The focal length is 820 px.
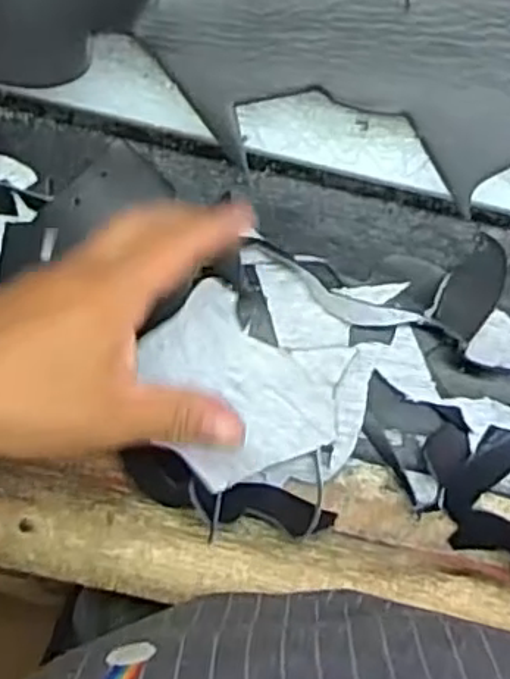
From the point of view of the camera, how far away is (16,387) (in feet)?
1.024

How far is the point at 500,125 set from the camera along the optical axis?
15.47 inches

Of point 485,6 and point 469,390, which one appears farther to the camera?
point 469,390

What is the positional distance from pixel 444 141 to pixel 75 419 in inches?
8.64

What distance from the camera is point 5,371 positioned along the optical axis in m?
0.314

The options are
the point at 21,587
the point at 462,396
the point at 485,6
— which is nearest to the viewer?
the point at 485,6

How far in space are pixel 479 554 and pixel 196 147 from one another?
267mm

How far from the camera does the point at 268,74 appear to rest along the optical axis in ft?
1.314

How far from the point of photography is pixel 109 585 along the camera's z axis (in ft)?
1.360

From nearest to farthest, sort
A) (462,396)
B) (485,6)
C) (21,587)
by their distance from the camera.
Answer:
1. (485,6)
2. (462,396)
3. (21,587)

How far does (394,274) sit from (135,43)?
180 millimetres

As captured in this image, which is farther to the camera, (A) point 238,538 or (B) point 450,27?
(A) point 238,538

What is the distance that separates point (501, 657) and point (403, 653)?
0.108 feet

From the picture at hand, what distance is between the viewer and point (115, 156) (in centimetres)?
44.5

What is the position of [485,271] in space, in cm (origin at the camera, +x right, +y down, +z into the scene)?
(12.3, -3.6, 43.3)

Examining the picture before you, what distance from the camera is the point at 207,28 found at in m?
0.398

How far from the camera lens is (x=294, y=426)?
42.9cm

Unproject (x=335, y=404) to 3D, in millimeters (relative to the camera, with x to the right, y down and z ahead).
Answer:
(42, 34, 434)

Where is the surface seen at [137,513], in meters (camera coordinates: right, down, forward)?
(-0.059, 0.086, 0.423)

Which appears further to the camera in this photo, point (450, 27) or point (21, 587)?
point (21, 587)

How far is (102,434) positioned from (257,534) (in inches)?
5.61

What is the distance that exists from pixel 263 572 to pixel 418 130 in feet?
0.761

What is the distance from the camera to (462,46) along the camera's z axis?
390 mm
